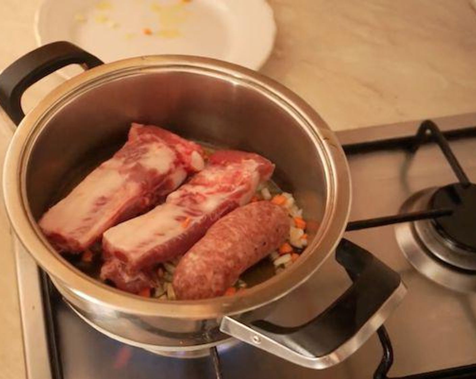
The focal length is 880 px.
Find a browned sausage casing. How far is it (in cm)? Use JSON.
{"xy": [230, 249], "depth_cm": 56.4}
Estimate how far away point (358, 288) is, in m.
0.524
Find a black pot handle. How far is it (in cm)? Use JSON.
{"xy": [334, 319], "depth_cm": 51.0}
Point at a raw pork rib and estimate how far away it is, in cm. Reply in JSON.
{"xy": [183, 216], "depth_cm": 60.1}
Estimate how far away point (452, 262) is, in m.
0.638
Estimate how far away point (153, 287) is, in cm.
58.5
